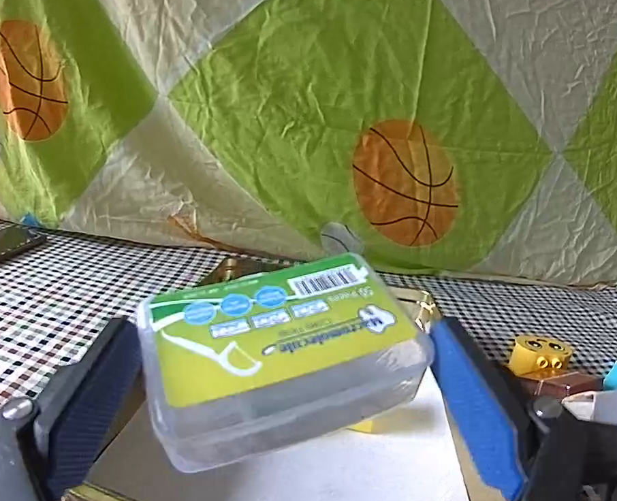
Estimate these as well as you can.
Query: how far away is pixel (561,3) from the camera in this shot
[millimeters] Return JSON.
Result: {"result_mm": 468}
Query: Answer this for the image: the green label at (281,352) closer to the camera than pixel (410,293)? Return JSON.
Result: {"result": true}
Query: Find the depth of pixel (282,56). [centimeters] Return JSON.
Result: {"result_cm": 45.5}
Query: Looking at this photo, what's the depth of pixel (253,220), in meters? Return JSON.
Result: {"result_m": 0.540}
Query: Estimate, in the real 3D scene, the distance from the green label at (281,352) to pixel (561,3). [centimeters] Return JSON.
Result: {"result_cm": 66.9}
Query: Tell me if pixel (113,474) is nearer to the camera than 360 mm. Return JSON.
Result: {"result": true}
